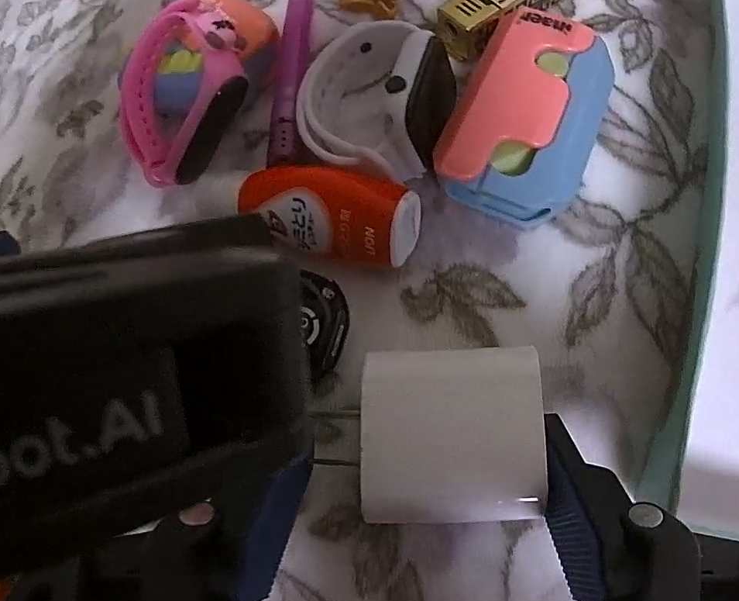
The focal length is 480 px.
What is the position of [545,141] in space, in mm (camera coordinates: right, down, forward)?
(47, -43, 117)

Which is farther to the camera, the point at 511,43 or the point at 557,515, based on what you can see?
the point at 511,43

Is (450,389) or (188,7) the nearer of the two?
(450,389)

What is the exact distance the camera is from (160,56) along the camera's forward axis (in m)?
0.148

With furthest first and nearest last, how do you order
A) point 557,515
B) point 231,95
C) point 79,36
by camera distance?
point 79,36, point 231,95, point 557,515

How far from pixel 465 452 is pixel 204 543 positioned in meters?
0.056

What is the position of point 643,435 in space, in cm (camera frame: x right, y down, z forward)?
(7.5, 3.8, 11.2)

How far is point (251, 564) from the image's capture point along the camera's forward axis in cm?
7.0

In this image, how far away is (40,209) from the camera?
18.8 cm

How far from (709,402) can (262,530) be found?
0.118 meters

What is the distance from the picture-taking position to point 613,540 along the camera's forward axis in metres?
0.065

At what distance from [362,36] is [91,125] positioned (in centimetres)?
13.9

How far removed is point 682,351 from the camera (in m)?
0.114

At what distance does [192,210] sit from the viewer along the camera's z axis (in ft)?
0.529

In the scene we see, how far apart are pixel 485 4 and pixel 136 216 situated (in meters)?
0.148

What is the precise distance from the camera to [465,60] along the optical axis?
14.7 centimetres

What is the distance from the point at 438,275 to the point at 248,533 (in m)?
0.088

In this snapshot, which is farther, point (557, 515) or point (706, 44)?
point (706, 44)

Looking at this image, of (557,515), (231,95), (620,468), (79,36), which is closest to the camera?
(557,515)

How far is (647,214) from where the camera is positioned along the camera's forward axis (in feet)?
0.405

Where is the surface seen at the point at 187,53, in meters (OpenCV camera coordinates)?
(-0.073, -0.095, 0.158)

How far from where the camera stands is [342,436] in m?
0.133

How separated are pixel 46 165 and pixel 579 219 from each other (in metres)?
0.240
